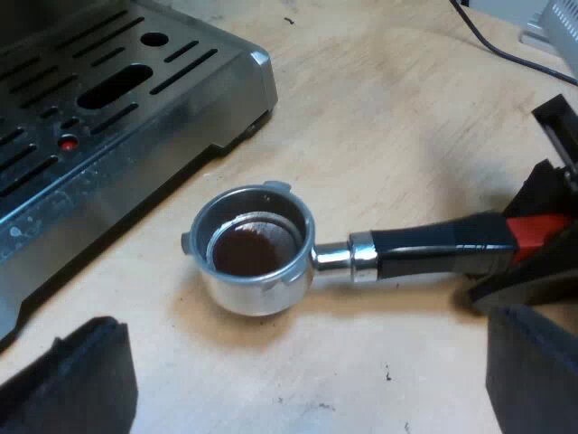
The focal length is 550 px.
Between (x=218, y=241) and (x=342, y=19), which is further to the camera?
(x=342, y=19)

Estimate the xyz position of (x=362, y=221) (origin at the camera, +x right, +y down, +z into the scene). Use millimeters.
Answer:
(44, -6, 360)

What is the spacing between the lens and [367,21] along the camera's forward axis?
54.4 centimetres

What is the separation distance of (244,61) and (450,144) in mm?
171

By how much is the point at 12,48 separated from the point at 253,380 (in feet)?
0.845

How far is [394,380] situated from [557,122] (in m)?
0.158

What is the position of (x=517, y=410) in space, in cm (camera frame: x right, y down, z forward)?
(4.3, 3.5, 10.7)

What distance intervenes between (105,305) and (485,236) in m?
0.203

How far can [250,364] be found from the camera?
28.3cm

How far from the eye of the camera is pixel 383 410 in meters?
0.275

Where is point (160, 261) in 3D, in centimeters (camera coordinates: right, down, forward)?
(-8.0, 1.8, 32.1)

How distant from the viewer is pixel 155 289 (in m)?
0.307

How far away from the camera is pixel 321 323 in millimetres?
305

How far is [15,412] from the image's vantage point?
8.0 centimetres

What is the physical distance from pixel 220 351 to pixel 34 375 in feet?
0.657

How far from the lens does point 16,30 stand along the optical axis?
13.72 inches

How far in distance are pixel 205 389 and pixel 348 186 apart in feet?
0.573

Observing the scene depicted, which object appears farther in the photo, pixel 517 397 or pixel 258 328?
pixel 258 328

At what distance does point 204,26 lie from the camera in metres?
0.393

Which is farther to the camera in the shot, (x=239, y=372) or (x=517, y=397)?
(x=239, y=372)

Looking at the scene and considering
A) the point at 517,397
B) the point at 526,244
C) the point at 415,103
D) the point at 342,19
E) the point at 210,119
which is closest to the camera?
the point at 517,397

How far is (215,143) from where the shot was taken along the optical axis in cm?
36.1

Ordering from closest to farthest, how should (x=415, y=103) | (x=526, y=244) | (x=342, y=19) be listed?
(x=526, y=244) → (x=415, y=103) → (x=342, y=19)
